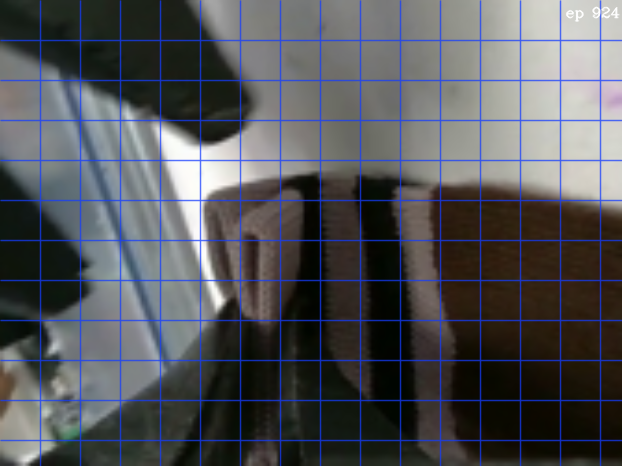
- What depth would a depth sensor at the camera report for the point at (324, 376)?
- Around 10.5 cm.
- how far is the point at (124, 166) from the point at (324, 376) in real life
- Around 21.1 cm.
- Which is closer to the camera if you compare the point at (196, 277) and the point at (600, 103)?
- The point at (600, 103).
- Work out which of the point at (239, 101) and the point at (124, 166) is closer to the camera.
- The point at (239, 101).
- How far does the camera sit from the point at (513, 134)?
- Around 11.1 cm.
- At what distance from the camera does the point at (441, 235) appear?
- Around 12.6 cm.
